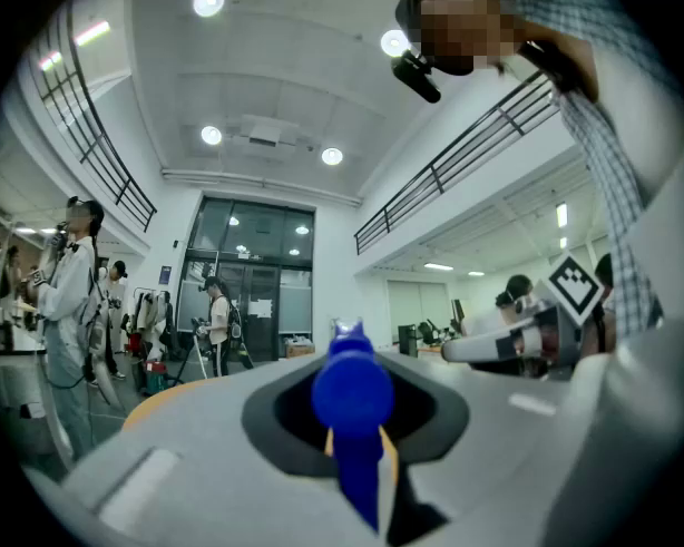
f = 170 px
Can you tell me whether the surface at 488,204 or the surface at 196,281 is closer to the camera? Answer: Should be the surface at 488,204.
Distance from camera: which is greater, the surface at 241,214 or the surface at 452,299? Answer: The surface at 452,299 is more distant.
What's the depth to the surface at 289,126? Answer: Maybe 2.46 meters.
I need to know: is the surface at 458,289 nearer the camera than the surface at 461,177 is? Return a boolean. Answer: False
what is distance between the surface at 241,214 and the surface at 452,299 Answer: Straight line: 6.96 meters.
